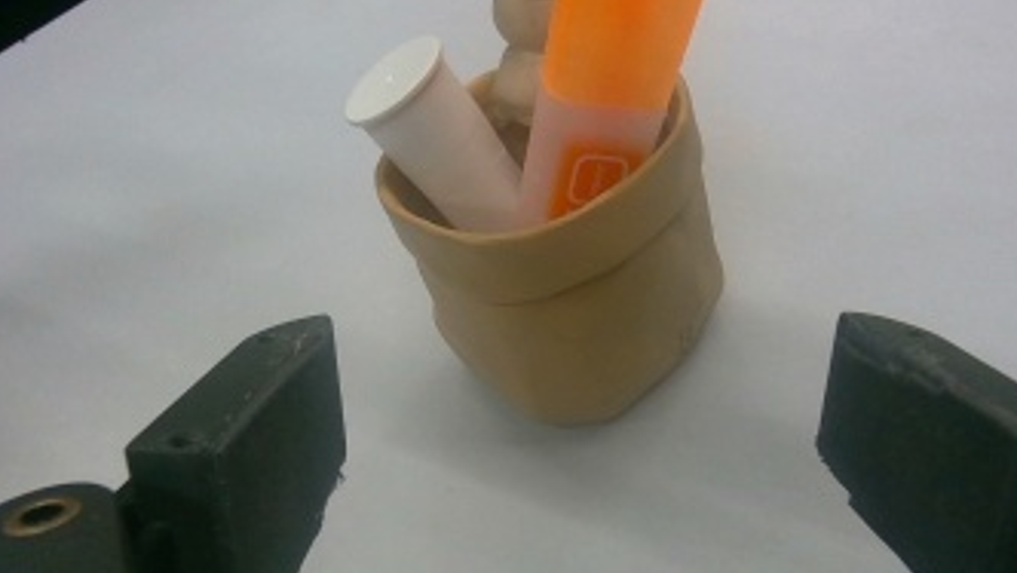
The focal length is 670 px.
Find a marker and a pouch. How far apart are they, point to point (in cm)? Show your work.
Marker: pixel (608, 96), depth ~ 13.0 cm
Pouch: pixel (577, 314), depth ~ 15.4 cm
Gap across the image ~ 4.1 cm
Depth gap = 15.4 - 13.0 = 2.4 cm
Total distance = sqrt(gap across the image**2 + depth gap**2) = sqrt(4.1**2 + 2.4**2) = 4.8 cm
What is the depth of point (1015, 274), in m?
0.20
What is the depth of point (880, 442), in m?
0.09
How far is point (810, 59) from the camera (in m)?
0.29
